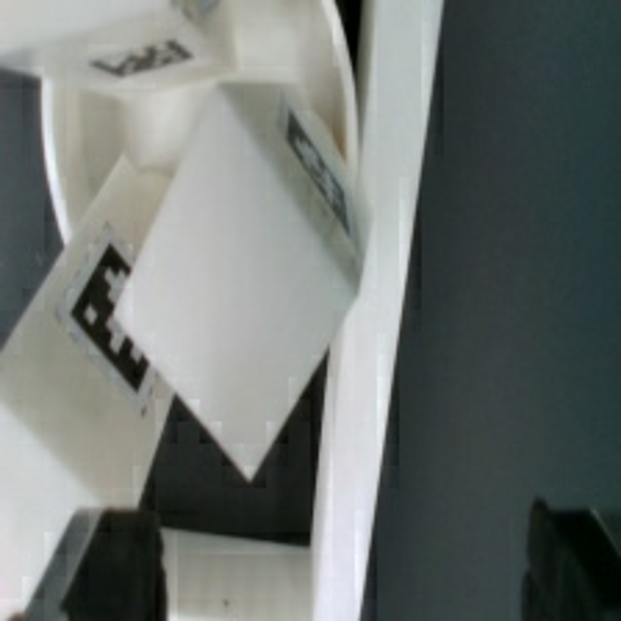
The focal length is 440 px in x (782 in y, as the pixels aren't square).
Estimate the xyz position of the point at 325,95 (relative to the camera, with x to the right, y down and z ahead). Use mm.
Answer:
(4, -43, 158)

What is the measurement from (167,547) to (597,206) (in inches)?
8.26

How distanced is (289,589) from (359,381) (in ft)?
0.24

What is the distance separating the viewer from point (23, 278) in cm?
18.1

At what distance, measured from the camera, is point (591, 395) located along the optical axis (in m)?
0.21

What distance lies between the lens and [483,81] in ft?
0.56

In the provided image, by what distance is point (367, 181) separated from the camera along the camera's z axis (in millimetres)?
147

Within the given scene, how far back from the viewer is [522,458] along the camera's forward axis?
21.4cm

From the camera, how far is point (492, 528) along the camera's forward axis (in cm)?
22.3

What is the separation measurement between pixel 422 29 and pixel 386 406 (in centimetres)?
7.7

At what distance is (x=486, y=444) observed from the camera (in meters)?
0.21

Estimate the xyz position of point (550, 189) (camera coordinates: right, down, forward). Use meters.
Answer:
(0.098, -0.027, 0.183)

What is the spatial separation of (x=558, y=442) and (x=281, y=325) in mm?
179

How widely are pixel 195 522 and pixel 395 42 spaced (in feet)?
0.51

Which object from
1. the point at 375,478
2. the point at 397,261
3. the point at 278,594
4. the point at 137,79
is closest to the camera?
the point at 137,79

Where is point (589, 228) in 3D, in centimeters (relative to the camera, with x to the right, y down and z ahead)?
(11.7, -1.8, 18.8)

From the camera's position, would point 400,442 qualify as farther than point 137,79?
Yes

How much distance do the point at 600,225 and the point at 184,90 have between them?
0.17m

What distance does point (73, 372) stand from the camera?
0.11 m

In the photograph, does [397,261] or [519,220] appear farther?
[519,220]

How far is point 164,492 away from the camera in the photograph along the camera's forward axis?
20.9 cm

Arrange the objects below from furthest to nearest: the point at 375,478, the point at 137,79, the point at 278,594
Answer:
the point at 278,594 > the point at 375,478 > the point at 137,79
